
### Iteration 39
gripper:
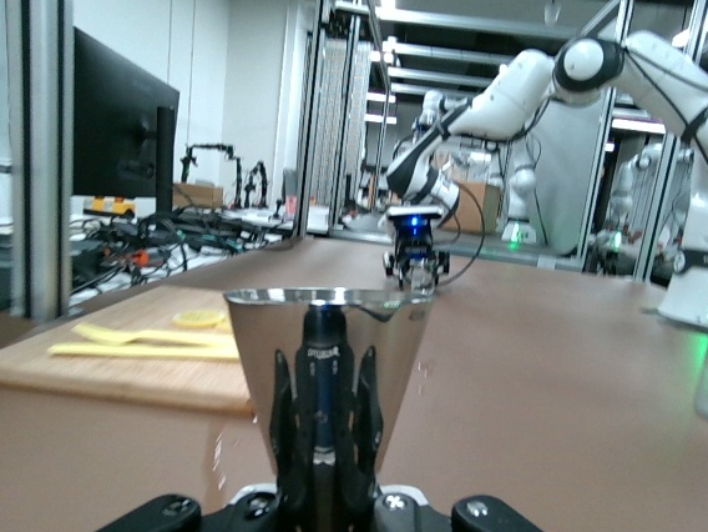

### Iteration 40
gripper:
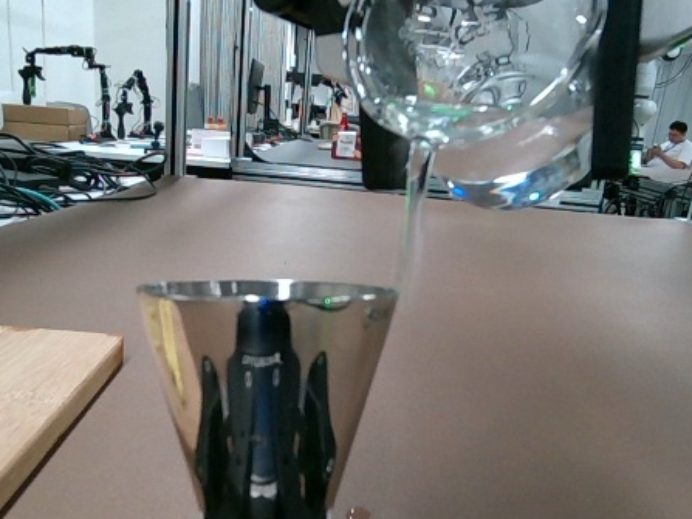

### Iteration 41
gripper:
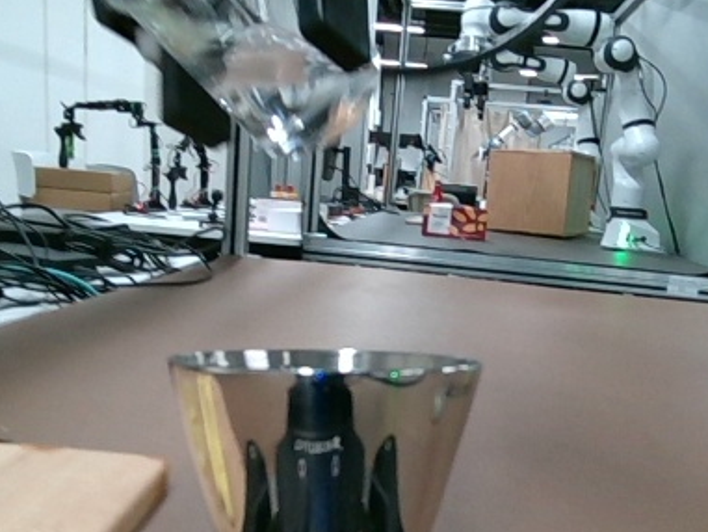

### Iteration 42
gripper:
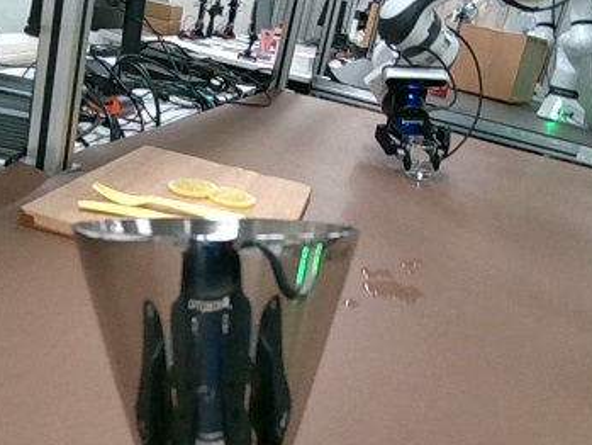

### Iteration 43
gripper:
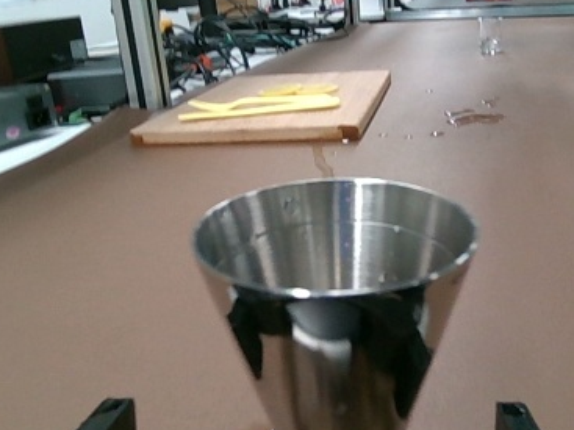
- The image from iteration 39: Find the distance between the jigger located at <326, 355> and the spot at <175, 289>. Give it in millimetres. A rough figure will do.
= 628
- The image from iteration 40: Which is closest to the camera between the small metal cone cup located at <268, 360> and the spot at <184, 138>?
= small metal cone cup located at <268, 360>
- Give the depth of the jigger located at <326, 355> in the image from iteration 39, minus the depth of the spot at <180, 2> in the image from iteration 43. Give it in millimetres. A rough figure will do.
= -1329
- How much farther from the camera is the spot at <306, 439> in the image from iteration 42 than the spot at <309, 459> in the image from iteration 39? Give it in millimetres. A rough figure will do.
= 298
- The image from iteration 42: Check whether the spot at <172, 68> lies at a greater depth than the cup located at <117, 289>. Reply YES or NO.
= YES
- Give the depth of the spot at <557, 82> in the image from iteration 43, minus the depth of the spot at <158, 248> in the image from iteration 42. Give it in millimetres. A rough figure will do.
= 680
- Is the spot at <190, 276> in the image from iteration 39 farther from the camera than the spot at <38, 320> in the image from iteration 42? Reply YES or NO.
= YES
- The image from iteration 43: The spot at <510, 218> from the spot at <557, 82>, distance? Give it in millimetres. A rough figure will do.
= 488
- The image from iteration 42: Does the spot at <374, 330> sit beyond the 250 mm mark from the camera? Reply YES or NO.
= YES
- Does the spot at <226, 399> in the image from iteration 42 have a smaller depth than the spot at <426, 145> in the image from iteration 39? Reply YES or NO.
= YES
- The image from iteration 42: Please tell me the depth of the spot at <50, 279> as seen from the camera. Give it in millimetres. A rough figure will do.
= 507
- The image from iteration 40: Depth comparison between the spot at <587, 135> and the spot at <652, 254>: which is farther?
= spot at <652, 254>
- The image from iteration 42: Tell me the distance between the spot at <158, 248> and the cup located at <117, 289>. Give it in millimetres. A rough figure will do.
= 11
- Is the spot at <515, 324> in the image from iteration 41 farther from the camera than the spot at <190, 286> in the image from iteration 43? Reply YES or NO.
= YES
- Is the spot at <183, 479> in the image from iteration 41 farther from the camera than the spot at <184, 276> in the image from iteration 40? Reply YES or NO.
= NO
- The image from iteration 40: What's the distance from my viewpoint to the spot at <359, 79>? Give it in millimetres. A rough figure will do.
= 198
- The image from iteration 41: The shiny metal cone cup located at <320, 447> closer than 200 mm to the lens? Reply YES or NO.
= YES
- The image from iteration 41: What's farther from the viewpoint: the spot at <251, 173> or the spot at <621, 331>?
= spot at <251, 173>
